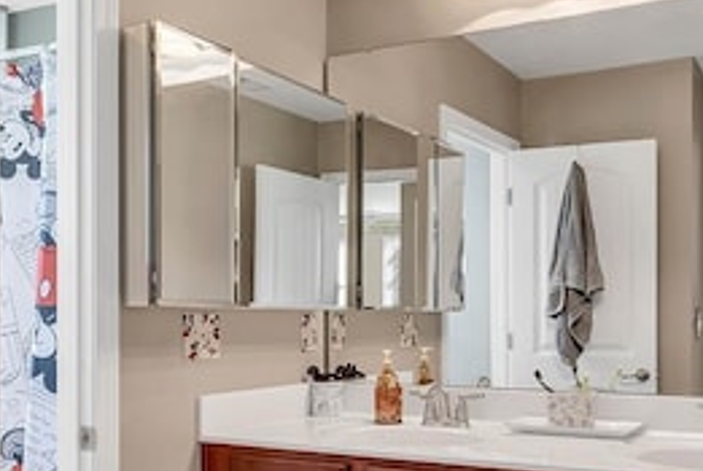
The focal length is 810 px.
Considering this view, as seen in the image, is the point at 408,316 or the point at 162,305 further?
the point at 408,316

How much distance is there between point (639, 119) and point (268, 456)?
4.65 ft

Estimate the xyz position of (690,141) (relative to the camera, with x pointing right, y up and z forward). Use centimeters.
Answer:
(96, 26, 222)

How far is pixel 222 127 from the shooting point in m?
2.34

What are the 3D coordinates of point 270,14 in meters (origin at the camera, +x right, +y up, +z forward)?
(-0.23, 0.67, 2.69)

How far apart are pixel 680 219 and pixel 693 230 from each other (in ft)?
0.16

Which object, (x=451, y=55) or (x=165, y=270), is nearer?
(x=165, y=270)

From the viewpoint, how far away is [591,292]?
2.34 metres

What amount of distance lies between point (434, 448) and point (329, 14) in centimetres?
161

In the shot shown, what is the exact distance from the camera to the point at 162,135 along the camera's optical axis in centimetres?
217

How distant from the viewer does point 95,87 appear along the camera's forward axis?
2127mm

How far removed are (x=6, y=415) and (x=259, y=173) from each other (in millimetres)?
1043

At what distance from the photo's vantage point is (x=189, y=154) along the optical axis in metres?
2.24

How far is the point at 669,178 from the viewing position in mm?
2243

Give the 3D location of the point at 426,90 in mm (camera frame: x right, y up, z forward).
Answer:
(259, 462, 2707)

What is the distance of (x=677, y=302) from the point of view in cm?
218

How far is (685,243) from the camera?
2.19m

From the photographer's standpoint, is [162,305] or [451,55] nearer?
[162,305]

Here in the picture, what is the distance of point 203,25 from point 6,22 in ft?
4.23

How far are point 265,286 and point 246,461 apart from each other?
0.50 m

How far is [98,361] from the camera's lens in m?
2.04
